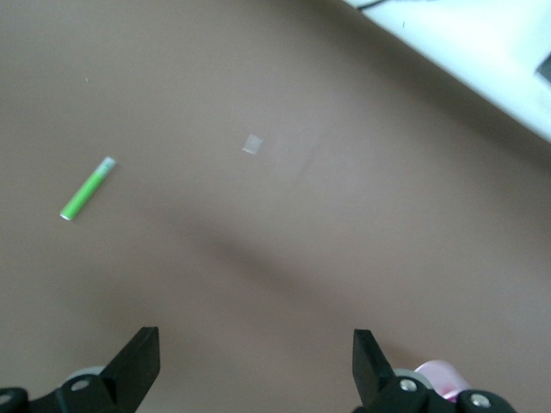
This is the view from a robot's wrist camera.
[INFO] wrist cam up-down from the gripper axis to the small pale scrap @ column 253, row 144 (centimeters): up 13.8
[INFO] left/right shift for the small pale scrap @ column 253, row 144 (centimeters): left 3.2
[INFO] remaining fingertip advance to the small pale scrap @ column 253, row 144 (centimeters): 41.6
